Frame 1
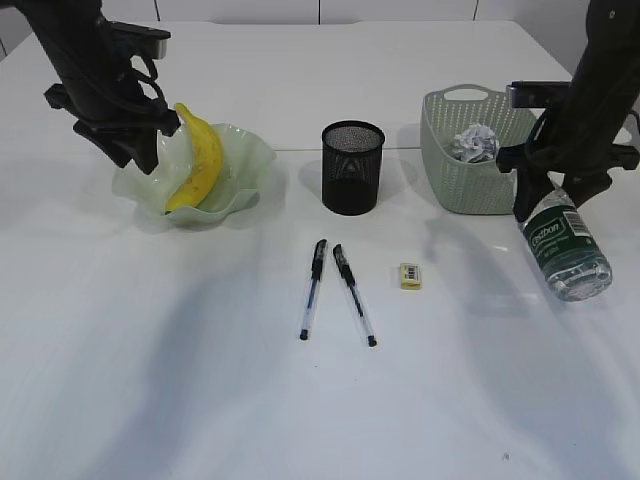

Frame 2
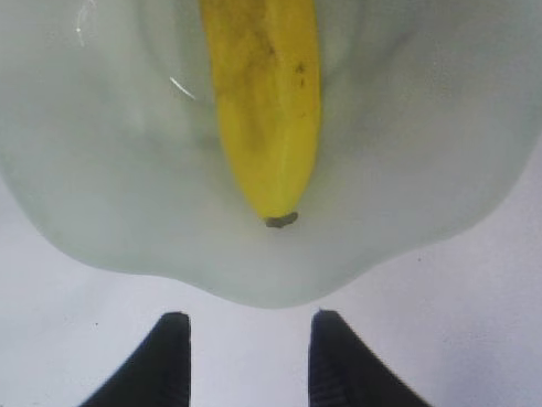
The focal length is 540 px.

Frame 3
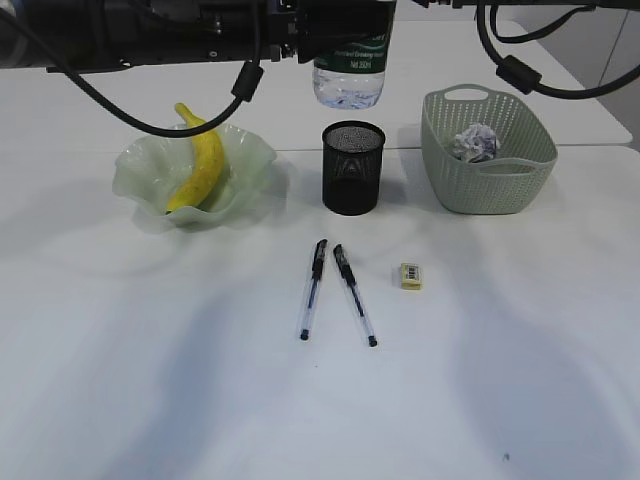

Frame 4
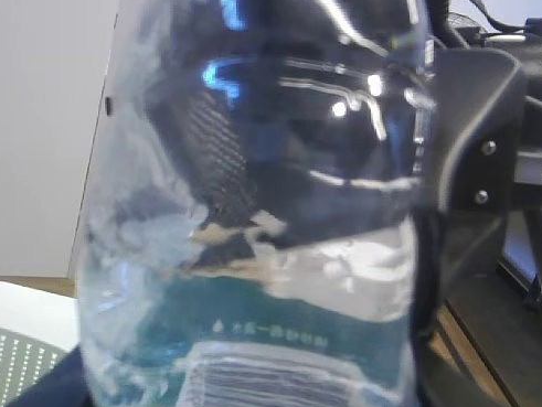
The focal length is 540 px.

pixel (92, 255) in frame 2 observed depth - 0.23 m
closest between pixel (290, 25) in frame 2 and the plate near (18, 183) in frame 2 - Pixel (290, 25) in frame 2
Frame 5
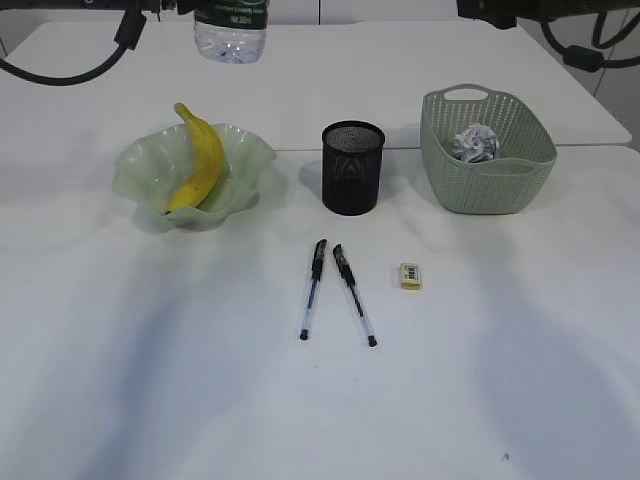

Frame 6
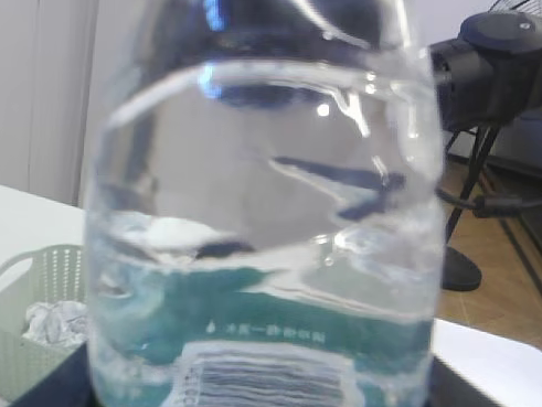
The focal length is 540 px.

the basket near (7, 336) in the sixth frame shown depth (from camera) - 0.43 m
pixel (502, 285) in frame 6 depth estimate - 2.67 m
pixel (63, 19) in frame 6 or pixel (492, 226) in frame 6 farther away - Pixel (492, 226) in frame 6
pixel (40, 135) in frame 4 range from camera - 1.60 m
